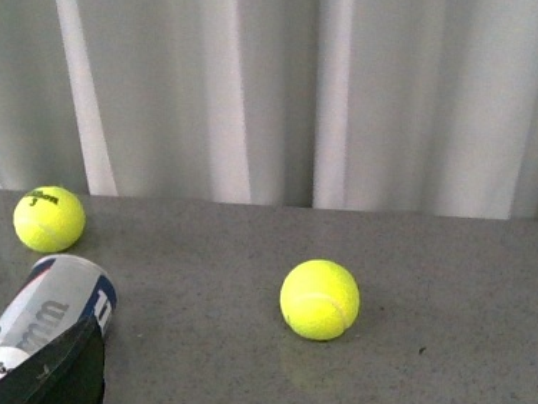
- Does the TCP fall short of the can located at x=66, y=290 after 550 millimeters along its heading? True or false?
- False.
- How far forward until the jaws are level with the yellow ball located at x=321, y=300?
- 0.287 meters.
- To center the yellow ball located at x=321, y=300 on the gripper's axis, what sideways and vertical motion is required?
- 0.020 meters right; 0.226 meters down.
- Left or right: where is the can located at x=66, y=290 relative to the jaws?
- Left.
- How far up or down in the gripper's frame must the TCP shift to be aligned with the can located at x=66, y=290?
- 0.208 meters down.
